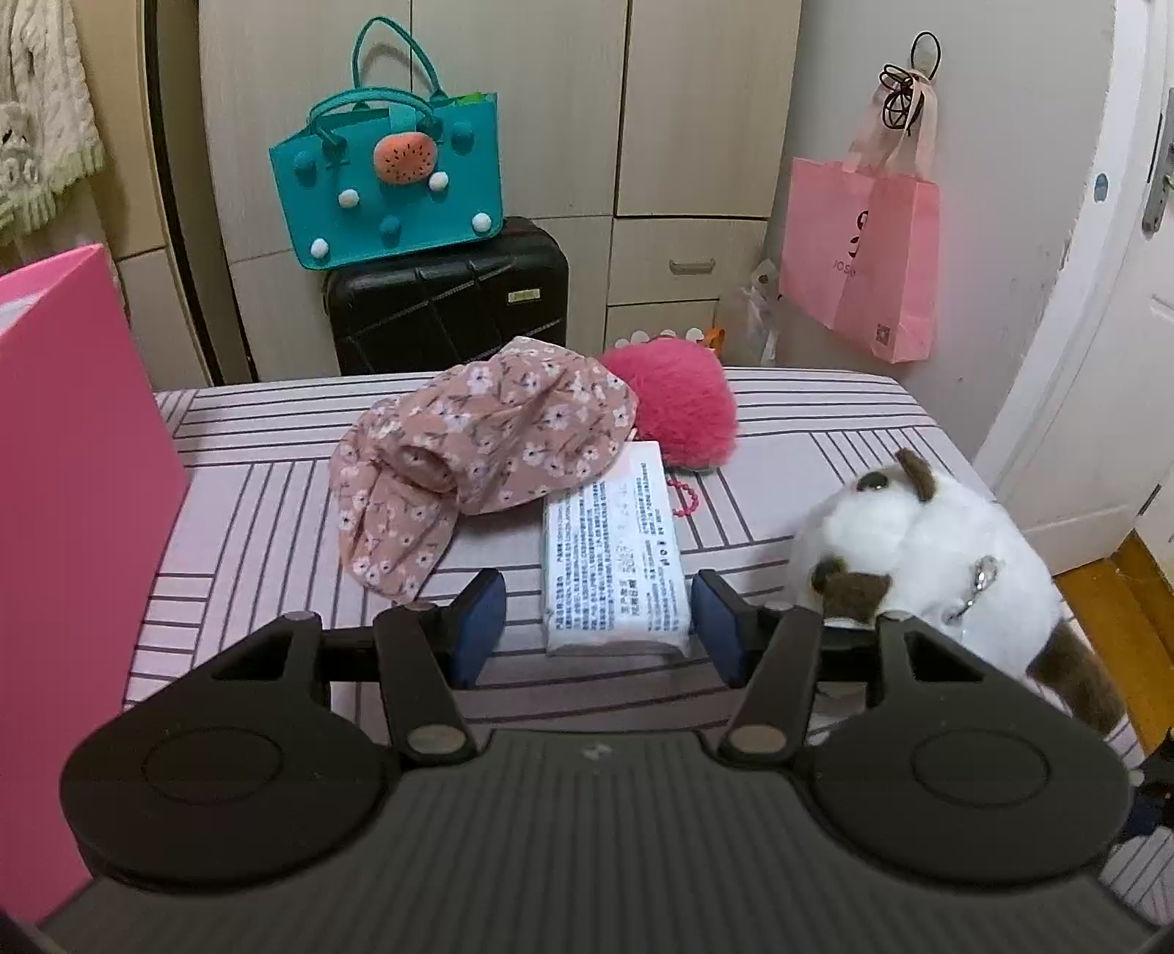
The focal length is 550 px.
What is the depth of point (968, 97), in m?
0.485
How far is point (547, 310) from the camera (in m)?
0.778
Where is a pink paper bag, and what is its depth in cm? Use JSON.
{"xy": [862, 223], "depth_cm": 69.3}
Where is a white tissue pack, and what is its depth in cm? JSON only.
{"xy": [613, 577], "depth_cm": 15.3}
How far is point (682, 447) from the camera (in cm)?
20.5
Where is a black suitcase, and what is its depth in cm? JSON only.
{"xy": [438, 310], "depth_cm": 71.3}
